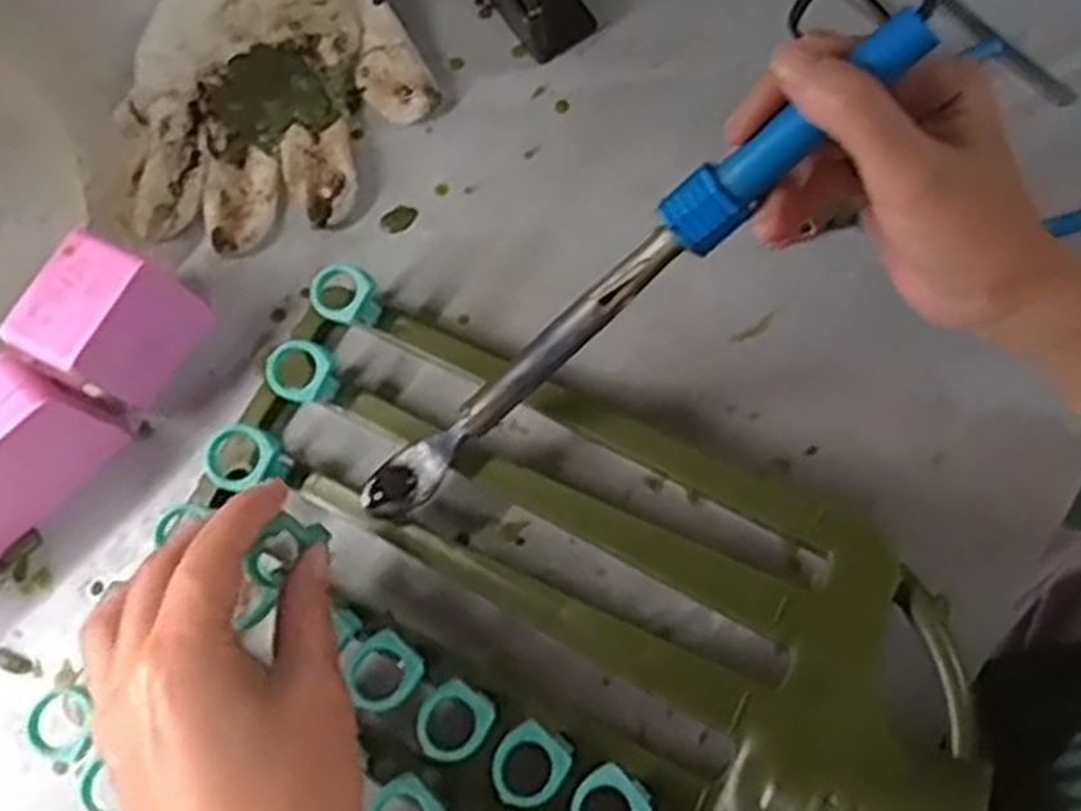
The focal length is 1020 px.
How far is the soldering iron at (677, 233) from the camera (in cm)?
37.8
